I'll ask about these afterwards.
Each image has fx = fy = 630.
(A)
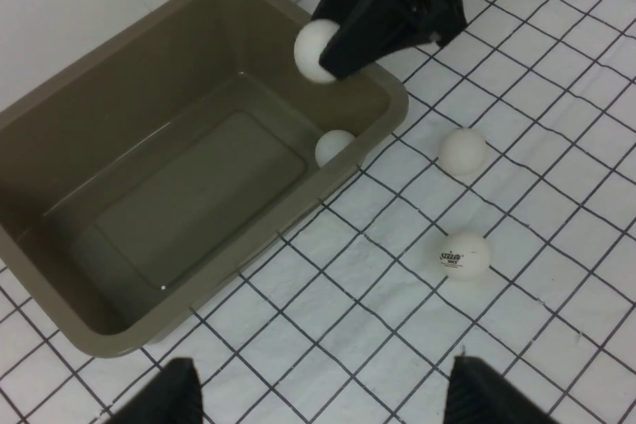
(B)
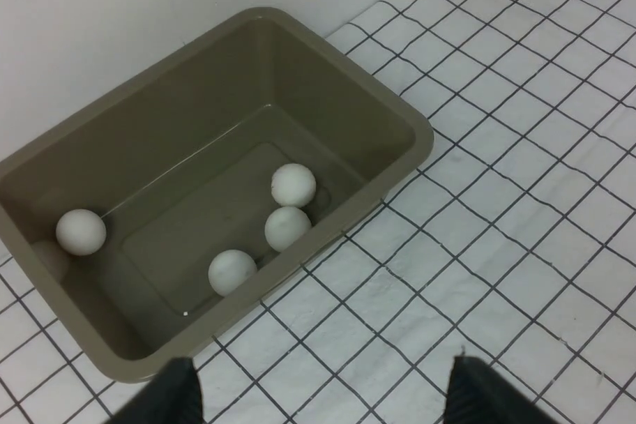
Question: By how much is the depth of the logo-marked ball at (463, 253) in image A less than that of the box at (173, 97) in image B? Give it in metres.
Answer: 0.079 m

